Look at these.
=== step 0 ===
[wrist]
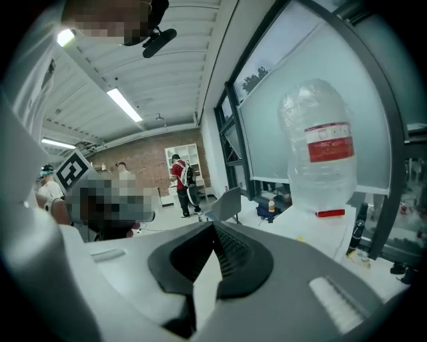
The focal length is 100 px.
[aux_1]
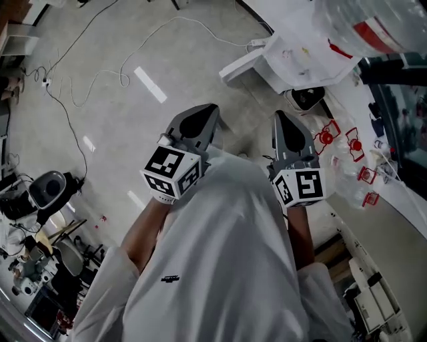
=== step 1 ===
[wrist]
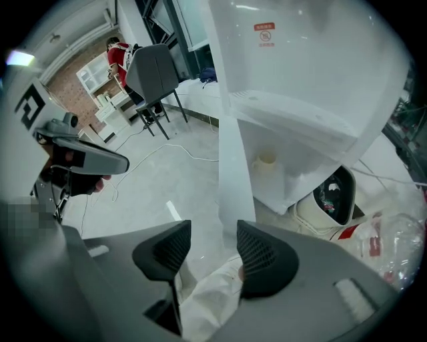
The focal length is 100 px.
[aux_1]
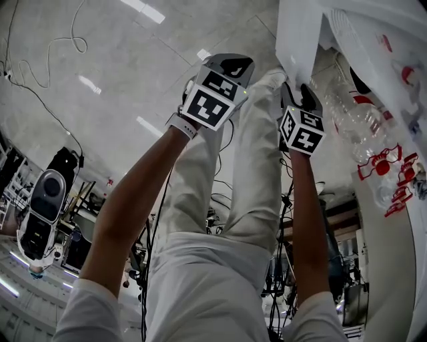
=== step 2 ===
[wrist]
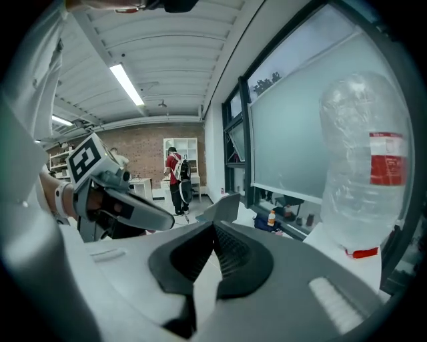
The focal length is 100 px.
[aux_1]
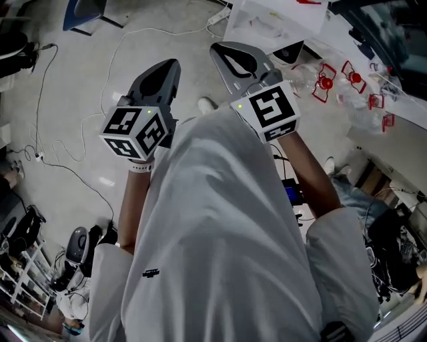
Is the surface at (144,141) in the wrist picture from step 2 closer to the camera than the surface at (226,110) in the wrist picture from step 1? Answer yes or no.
No.
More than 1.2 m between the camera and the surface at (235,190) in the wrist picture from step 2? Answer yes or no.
Yes.
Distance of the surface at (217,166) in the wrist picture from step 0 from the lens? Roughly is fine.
About 2.5 m.
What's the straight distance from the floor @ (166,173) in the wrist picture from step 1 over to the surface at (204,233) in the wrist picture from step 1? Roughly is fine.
About 0.5 m.
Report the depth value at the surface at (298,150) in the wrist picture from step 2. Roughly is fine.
About 0.8 m.
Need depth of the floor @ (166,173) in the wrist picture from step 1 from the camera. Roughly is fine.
About 0.7 m.
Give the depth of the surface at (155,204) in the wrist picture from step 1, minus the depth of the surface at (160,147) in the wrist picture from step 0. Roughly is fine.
-2.5 m.
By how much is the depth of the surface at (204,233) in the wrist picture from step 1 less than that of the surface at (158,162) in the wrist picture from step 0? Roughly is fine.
2.6 m.
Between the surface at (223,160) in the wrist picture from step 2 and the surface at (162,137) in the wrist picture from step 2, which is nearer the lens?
The surface at (223,160) in the wrist picture from step 2.
